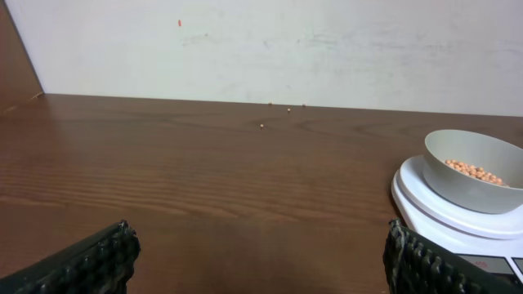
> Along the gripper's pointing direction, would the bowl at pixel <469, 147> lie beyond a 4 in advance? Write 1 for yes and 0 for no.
1
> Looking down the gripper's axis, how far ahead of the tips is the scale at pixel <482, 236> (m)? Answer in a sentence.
In the gripper's forward direction, the gap from the tips to the scale at pixel <482, 236> measures 0.133 m.
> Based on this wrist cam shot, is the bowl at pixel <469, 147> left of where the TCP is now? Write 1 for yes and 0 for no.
0
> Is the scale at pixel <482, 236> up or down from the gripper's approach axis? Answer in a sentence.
In the end effector's frame, the vertical direction toward the scale at pixel <482, 236> is down.
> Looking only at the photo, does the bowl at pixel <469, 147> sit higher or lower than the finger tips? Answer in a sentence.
The bowl at pixel <469, 147> is higher in the photo.
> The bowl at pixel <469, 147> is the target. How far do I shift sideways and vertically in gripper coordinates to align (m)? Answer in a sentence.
The sideways and vertical offset from the gripper's axis to the bowl at pixel <469, 147> is 0.267 m right and 0.077 m down.
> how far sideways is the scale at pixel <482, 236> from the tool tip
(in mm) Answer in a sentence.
The sideways correction needed to align the end effector with the scale at pixel <482, 236> is 227 mm right.
